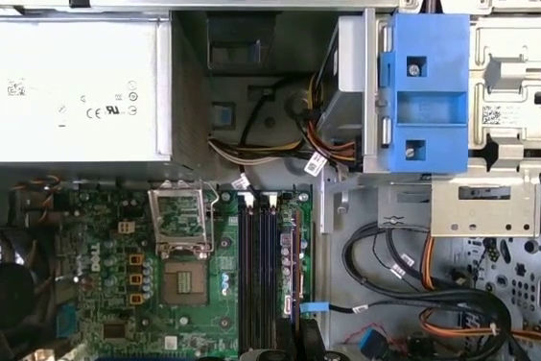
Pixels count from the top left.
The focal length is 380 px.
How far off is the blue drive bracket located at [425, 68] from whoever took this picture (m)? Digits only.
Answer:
0.196
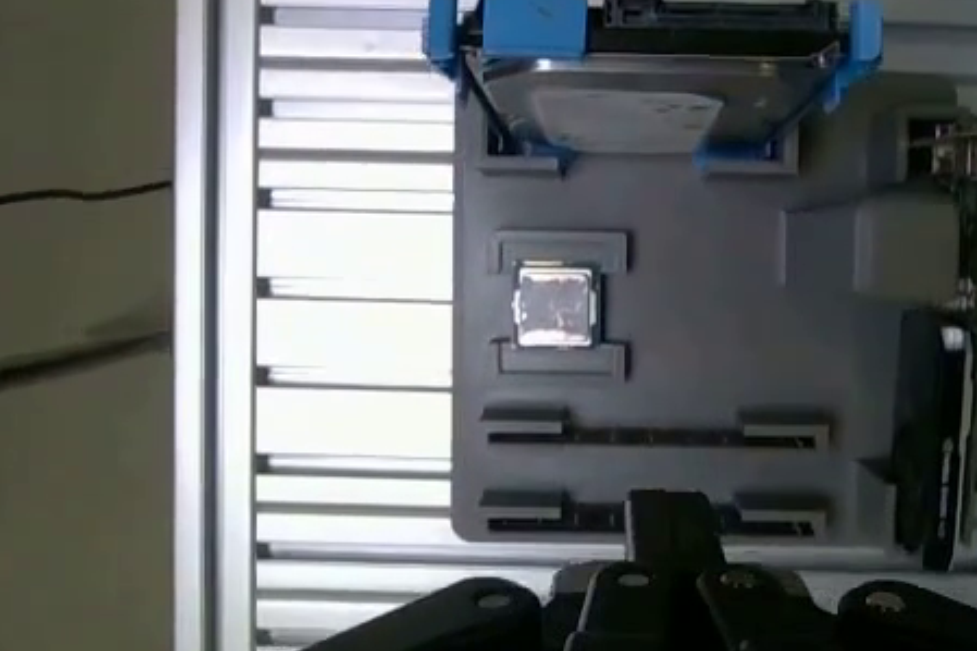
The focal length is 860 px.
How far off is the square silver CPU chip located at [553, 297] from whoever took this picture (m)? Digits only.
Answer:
0.358
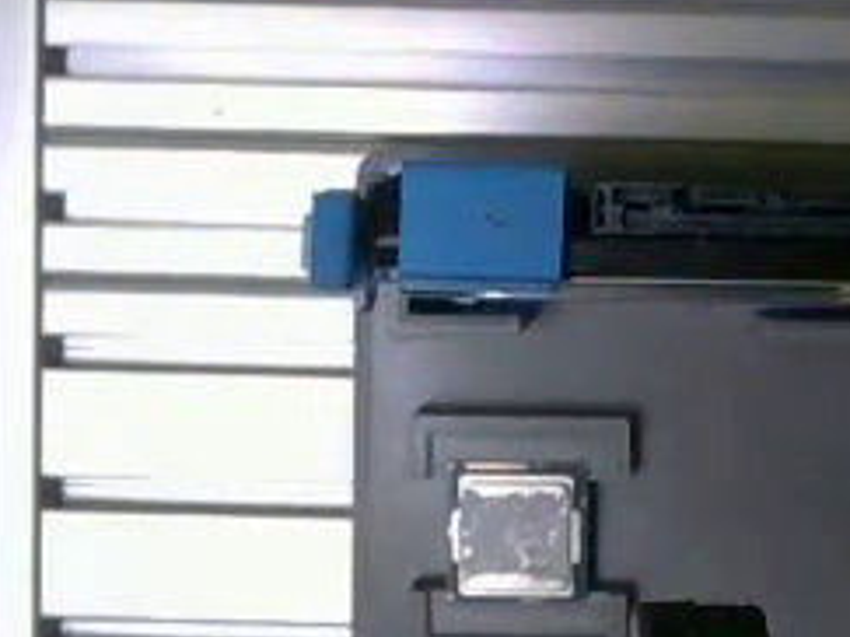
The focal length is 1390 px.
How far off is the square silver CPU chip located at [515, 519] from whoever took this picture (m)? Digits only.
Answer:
0.361
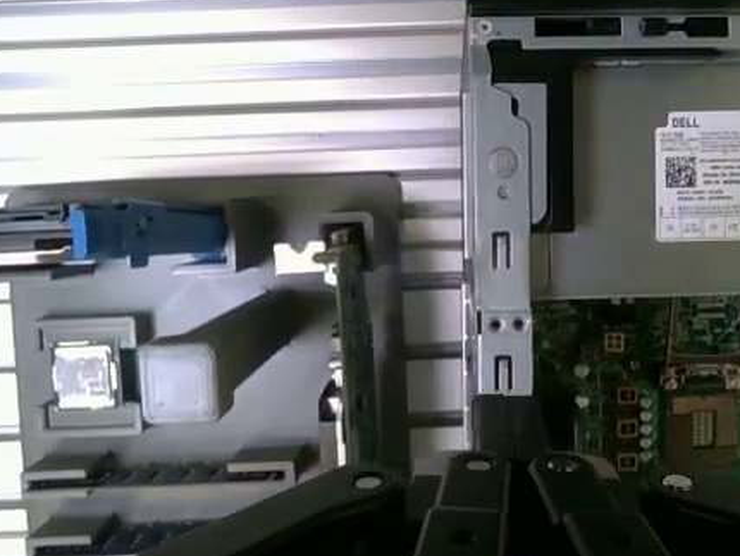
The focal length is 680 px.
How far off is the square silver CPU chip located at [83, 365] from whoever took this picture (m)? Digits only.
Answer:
0.362
